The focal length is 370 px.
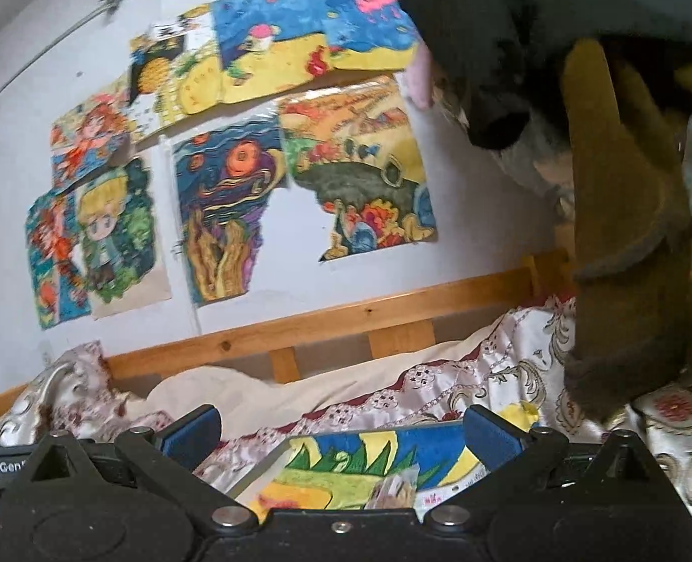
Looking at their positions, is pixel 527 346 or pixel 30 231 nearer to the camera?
pixel 527 346

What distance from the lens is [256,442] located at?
0.558m

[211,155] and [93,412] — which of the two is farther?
[211,155]

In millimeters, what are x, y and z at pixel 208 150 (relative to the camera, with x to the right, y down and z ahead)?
(-302, -296, 757)

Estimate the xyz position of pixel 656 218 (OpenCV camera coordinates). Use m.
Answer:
(0.255, -0.059, 0.227)

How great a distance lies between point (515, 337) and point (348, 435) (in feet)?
0.909

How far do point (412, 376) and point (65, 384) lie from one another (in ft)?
2.136

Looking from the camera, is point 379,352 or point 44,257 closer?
point 379,352

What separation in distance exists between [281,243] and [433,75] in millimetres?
438

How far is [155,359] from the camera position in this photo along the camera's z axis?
0.720 m

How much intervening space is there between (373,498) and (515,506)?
1.067 feet

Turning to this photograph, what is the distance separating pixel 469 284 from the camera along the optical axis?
664 mm

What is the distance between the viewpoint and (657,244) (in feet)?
0.735

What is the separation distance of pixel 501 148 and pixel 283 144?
0.481 m

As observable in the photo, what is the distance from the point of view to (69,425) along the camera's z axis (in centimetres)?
50.2

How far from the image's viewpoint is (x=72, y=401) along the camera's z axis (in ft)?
1.787

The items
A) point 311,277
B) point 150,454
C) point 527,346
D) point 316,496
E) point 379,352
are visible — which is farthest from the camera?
point 311,277

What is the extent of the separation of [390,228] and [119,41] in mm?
949

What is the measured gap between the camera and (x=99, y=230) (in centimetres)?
78.7

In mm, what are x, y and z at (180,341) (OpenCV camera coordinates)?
(-345, 121, 717)

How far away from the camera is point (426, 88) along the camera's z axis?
1.630 ft

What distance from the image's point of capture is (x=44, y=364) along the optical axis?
32.42 inches

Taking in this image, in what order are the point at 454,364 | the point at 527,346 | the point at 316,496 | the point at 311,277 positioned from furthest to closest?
the point at 311,277, the point at 454,364, the point at 527,346, the point at 316,496
